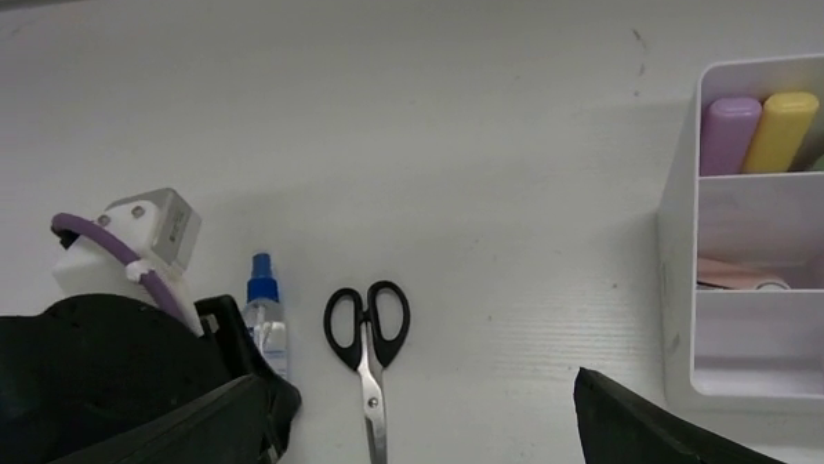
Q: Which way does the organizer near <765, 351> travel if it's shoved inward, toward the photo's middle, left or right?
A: left
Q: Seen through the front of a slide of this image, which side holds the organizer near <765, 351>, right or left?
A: right
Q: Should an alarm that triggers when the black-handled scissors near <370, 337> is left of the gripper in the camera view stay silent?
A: no
